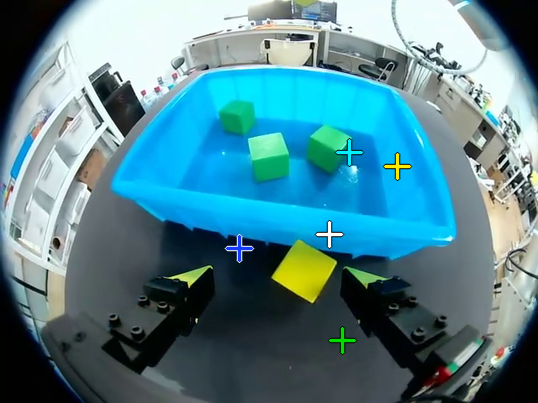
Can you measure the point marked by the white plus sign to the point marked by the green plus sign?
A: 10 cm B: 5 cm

A

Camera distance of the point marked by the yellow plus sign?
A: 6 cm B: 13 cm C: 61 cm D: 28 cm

B

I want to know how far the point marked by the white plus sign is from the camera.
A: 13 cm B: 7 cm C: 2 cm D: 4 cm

B

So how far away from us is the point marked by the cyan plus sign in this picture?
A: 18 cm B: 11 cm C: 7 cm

A

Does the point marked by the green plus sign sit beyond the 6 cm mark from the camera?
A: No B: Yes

B

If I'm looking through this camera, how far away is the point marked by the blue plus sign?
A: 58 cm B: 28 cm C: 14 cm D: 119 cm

C

